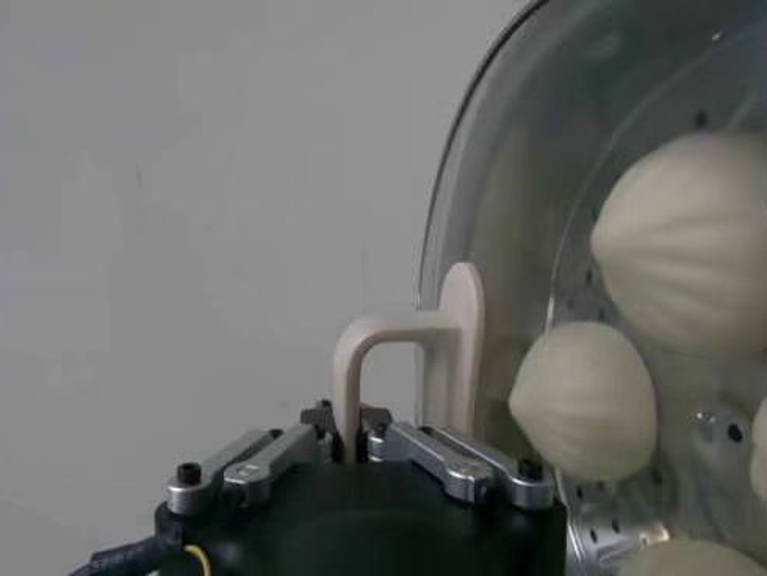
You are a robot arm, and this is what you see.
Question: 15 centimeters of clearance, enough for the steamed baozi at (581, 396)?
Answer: Yes.

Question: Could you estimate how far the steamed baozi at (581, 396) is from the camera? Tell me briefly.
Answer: Along the camera's viewing axis, the steamed baozi at (581, 396) is 23.3 centimeters out.

